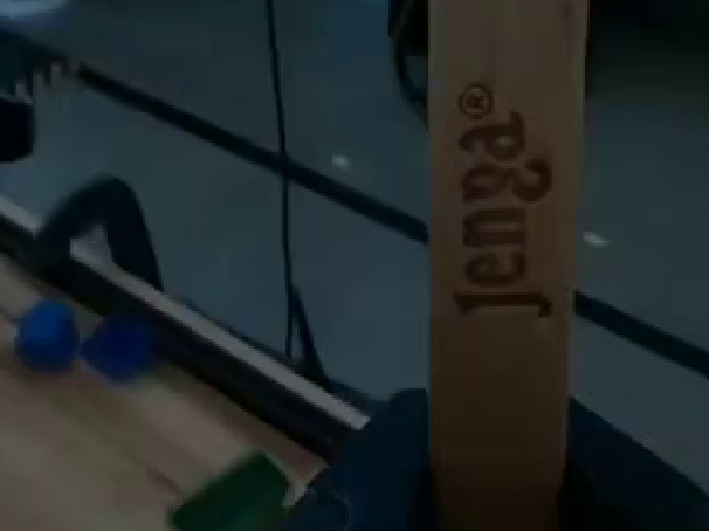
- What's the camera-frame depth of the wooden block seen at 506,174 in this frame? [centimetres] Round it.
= 7
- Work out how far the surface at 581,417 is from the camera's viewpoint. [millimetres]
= 94
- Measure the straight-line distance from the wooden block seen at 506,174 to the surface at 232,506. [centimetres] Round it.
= 38
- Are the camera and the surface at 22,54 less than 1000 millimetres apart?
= No.
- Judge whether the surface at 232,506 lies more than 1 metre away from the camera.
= No.
